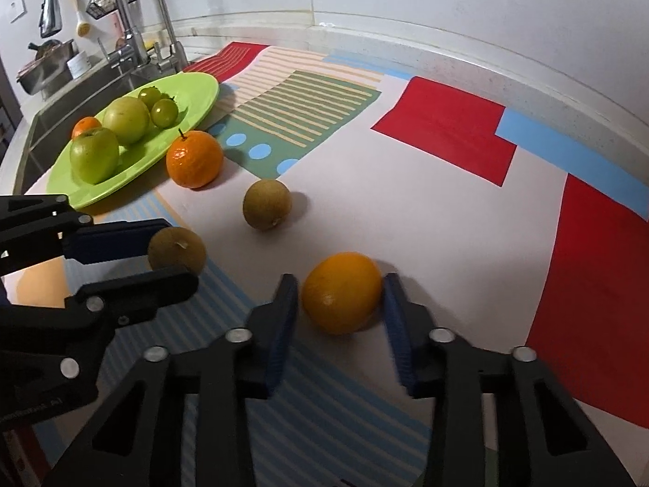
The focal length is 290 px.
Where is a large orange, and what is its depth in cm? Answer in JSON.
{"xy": [341, 294], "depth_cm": 10.2}
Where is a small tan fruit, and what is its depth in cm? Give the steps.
Position in the image: (266, 204)
Opposite edges: (267, 179), (267, 229)
Apparent size = 229 - 179 = 50 px
Real size ≈ 2.7 cm
Depth = focal length * real size / apparent size = 290 * 2.7 / 50 = 15.7 cm
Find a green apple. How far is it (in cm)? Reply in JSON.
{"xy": [127, 116], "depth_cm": 19.6}
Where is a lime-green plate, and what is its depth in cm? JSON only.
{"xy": [194, 93], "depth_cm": 26.0}
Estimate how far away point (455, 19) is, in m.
0.199
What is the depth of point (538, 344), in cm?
10.0
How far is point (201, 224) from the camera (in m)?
0.160
